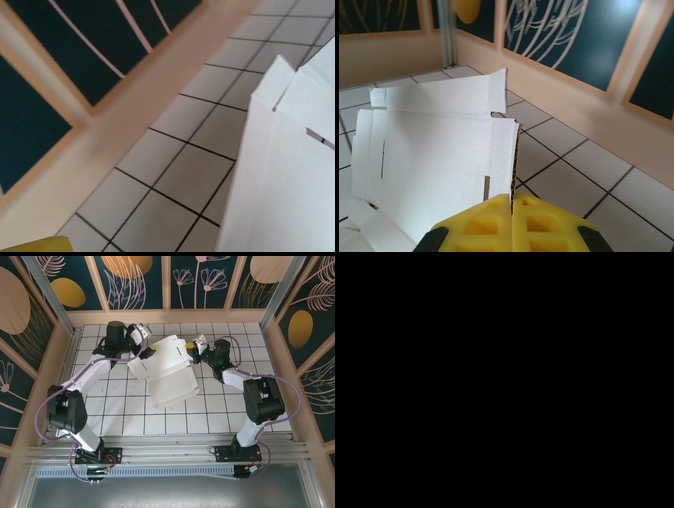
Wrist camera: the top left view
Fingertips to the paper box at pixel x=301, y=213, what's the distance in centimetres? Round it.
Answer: 13 cm
